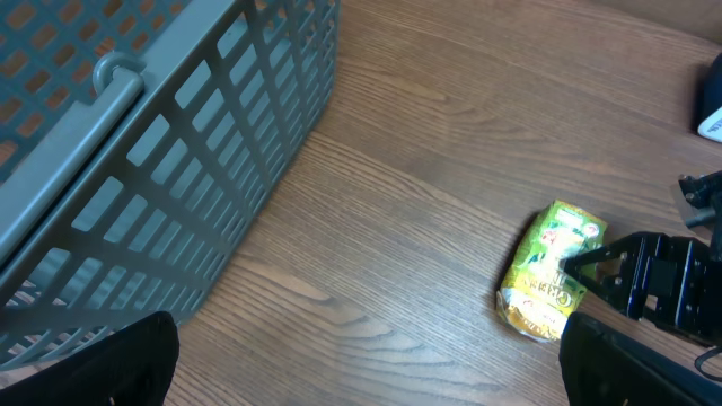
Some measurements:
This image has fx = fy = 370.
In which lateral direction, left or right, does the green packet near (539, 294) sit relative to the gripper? right
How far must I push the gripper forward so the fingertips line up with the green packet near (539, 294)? 197 mm
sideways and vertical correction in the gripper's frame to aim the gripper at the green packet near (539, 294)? 165 mm right / 153 mm down
